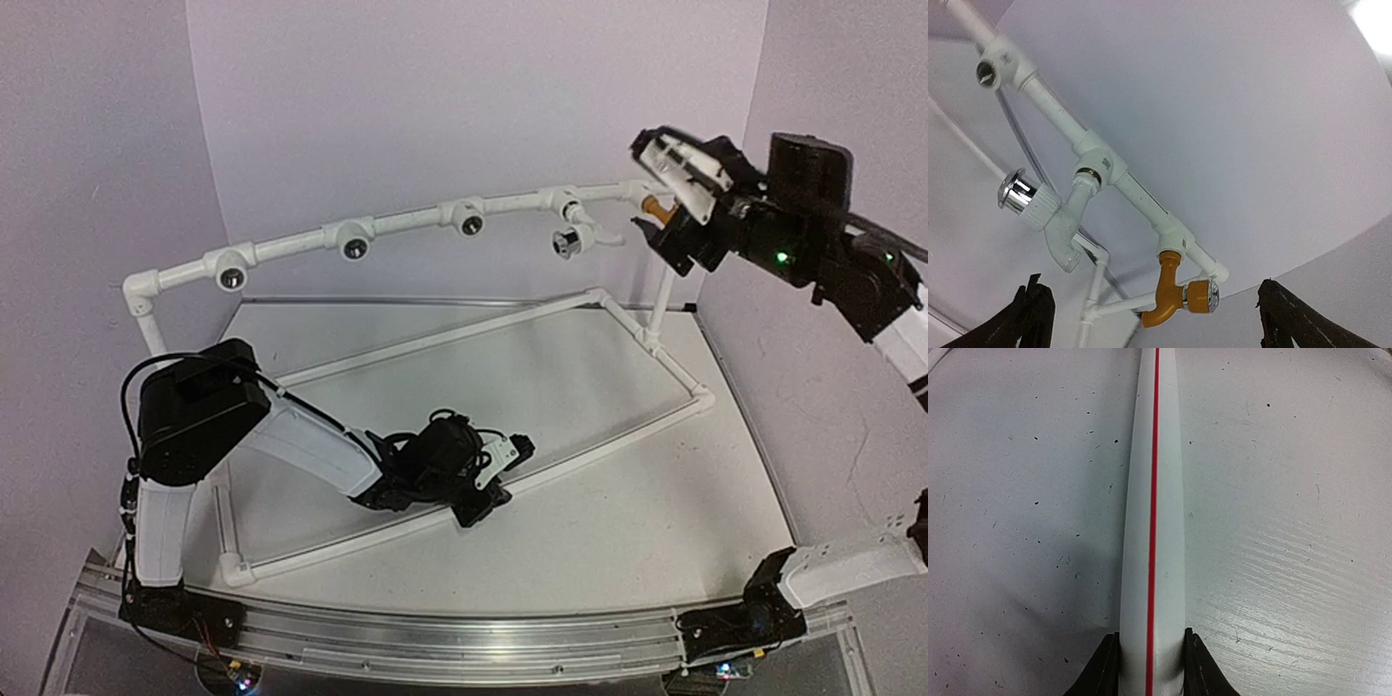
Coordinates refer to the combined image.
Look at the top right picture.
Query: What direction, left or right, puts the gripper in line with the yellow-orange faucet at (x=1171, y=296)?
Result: Looks like right.
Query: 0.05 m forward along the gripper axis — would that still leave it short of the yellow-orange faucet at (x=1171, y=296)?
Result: yes
